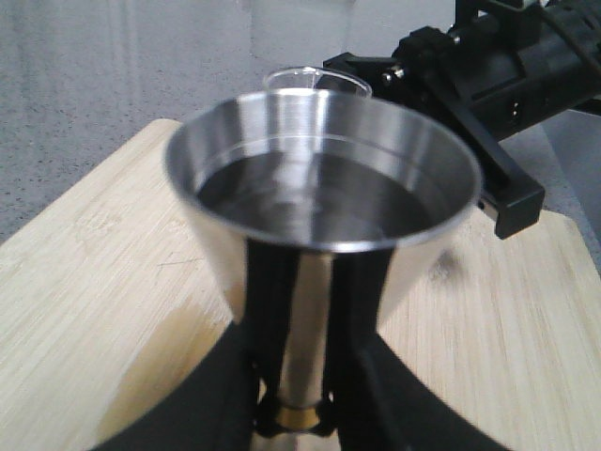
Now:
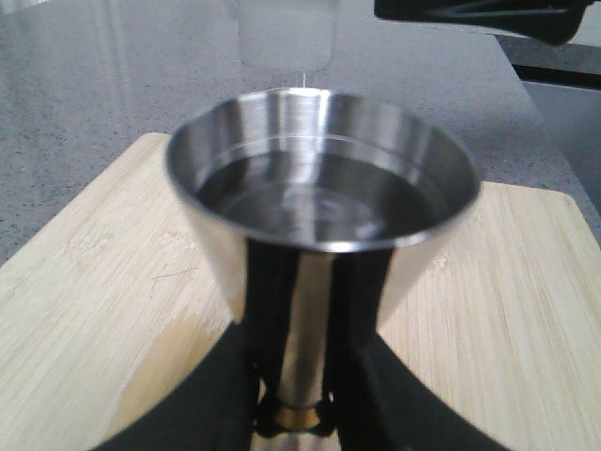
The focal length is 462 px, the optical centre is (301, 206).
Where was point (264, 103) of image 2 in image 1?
moved
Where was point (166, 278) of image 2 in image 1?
[172, 266]
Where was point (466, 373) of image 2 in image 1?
[462, 385]
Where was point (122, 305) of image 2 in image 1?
[127, 289]
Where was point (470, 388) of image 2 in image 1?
[465, 400]
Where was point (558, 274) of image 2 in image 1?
[556, 296]
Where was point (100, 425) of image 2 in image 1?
[99, 406]
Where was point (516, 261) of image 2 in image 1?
[516, 279]
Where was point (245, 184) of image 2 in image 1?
moved
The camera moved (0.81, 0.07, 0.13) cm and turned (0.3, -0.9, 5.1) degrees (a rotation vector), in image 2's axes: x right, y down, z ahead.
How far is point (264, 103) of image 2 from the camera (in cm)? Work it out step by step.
Same point in image 1: it moved, so can't triangulate
Estimated depth: about 8.5 cm
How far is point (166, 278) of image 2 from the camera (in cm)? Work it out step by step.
Same point in image 1: (172, 266)
Lens distortion: small
Without the rotation = (172, 266) rotated by (-0.3, 0.9, -5.1) degrees = (186, 279)
Disparity in x = 186 - 166 = 20 px
Pixels from centre = 186 - 301 = -115 px
Depth = (focal length * move right - pixels from centre * move ahead) / disparity = (462 * 0.81 - (-115) * 0.13) / 20 = (374.22 - (-14.95)) / 20 = 389.17 / 20 = 19.5 cm
